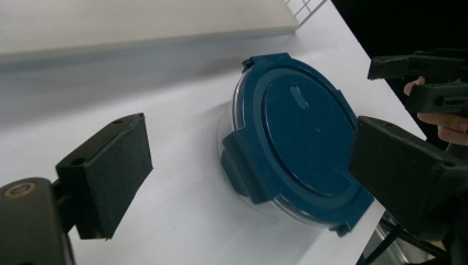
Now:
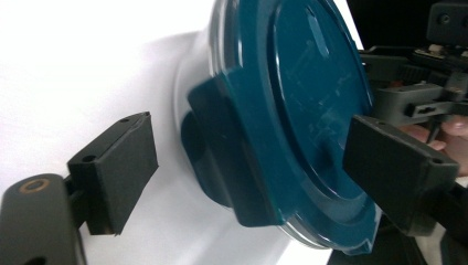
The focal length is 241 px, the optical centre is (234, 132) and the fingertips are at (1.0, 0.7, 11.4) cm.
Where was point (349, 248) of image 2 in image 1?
[330, 225]
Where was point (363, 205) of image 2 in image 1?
[348, 202]
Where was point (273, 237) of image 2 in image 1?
[302, 233]
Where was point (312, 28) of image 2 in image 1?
[293, 93]
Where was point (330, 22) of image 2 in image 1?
[312, 84]
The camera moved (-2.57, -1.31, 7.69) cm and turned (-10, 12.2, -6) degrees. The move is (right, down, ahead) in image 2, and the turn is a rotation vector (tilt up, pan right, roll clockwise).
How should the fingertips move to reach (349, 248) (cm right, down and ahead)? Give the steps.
In image 1: (330, 225)
Lens distortion: small
With the camera's turn undone = (330, 225) rotated by (10, -12.2, 6) degrees = (264, 182)
Disparity in x = 264 - 349 = -85 px
Pixels from centre = 264 - 234 = 30 px
Depth = (focal length × move right - pixels from centre × move ahead) / disparity = (241 × (-2.57) - 30 × 7.69) / (-85) = (-619.37 - 230.7) / (-85) = -850.07 / (-85) = 10.0 cm
Right of the camera = (x - centre x) × depth / focal length = (349 - 234) × 10.0 / 241 = 4.8 cm
Down from the camera = (y - centre y) × depth / focal length = (248 - 132) × 10.0 / 241 = 4.8 cm
Offset = (right, down, depth) - fingertips = (4.8, 4.8, 10.0) - (1.0, 0.7, 11.4) = (3.8, 4.1, -1.4) cm
Between the fingers? no
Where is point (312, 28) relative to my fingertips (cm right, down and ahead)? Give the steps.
In image 1: (293, 93)
Lens distortion: small
With the camera's turn undone = (293, 93) rotated by (10, -12.2, 6) degrees = (248, 54)
Disparity in x = 248 - 312 = -64 px
Pixels from centre = 248 - 234 = 14 px
Depth = (focal length × move right - pixels from centre × move ahead) / disparity = (241 × (-2.57) - 14 × 7.69) / (-64) = (-619.37 - 107.66) / (-64) = -727.03 / (-64) = 11.4 cm
Right of the camera = (x - centre x) × depth / focal length = (312 - 234) × 11.4 / 241 = 3.7 cm
Down from the camera = (y - centre y) × depth / focal length = (28 - 132) × 11.4 / 241 = -4.9 cm
Offset = (right, down, depth) - fingertips = (3.7, -4.9, 11.4) - (1.0, 0.7, 11.4) = (2.7, -5.6, 0.0) cm
Between the fingers? no
